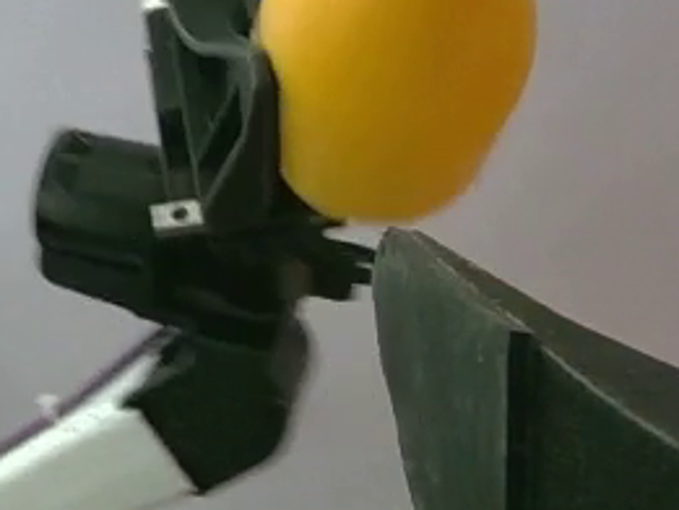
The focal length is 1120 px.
**ok so the spot at pixel column 193, row 94 and the spot at pixel column 472, row 232, which one is further away from the camera in this shot**
The spot at pixel column 472, row 232

**Where along the depth axis is the spot at pixel column 66, row 430, counting from the camera? In cm, please.**
50.6 centimetres

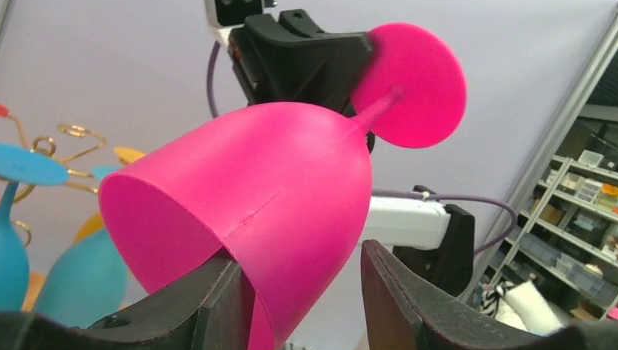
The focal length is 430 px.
**ok so the spot at pixel column 337, row 134 and the spot at pixel column 427, row 113, which one is further away from the camera in this shot**
The spot at pixel column 427, row 113

**Where along the depth axis is the spot at pixel column 269, row 150, counting from the camera? In cm, please.**
15.4 centimetres

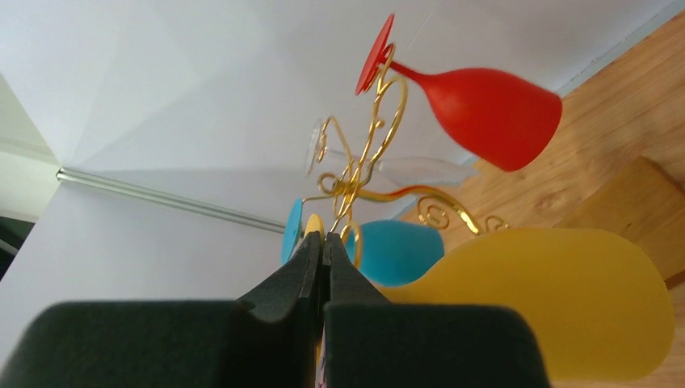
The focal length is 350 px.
**ok so the spot at pixel column 636, row 147 and the spot at pixel column 137, row 241, which one is further away from the camera in this shot**
The spot at pixel column 137, row 241

**Where along the depth axis is the spot at pixel column 37, row 72, counting from the camera? In cm, please.**
67.3 centimetres

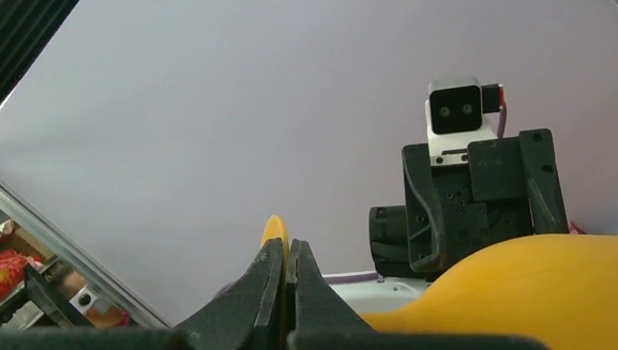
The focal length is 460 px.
**Where along the depth axis is the spot at pixel column 0, row 256, counting from the camera? In cm, please.**
407.3 centimetres

